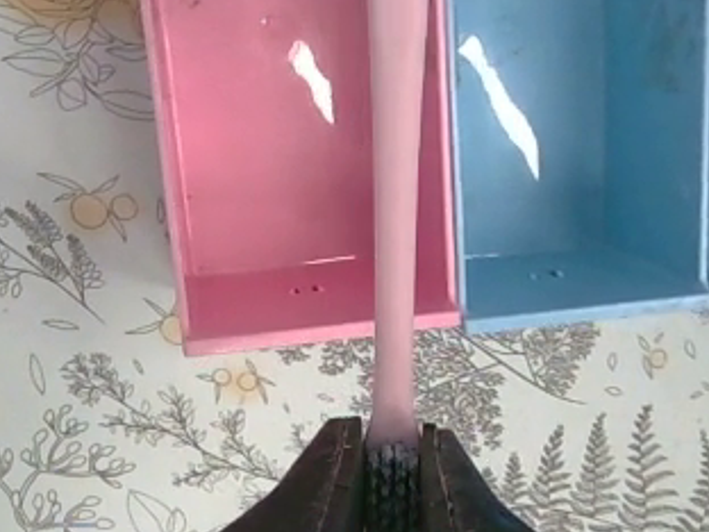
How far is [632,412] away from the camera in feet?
1.12

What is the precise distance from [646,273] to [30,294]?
19.6cm

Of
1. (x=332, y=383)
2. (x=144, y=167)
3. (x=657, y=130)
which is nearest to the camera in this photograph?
(x=657, y=130)

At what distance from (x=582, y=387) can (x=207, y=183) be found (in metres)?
0.16

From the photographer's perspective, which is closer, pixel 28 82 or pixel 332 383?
pixel 28 82

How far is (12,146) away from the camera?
285mm

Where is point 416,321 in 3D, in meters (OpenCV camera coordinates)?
(0.017, 0.015, 0.238)

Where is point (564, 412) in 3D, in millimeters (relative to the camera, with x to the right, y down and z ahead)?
(81, 56, 337)

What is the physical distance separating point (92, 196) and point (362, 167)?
8.8cm

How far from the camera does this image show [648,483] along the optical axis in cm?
35.0

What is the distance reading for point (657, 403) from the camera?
1.129ft

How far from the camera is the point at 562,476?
0.34m

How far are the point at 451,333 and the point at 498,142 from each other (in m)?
0.07

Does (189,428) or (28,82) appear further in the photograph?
(189,428)

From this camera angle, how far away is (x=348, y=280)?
27.8 cm

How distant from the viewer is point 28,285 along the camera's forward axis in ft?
0.96

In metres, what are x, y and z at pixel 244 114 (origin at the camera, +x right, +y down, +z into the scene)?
(-0.035, -0.048, 0.290)

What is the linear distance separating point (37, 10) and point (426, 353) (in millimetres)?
168

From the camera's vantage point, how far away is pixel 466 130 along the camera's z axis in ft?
1.00

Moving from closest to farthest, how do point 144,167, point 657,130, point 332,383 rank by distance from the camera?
point 657,130, point 144,167, point 332,383

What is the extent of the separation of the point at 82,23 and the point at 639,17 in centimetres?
17.1

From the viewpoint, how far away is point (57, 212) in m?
0.29
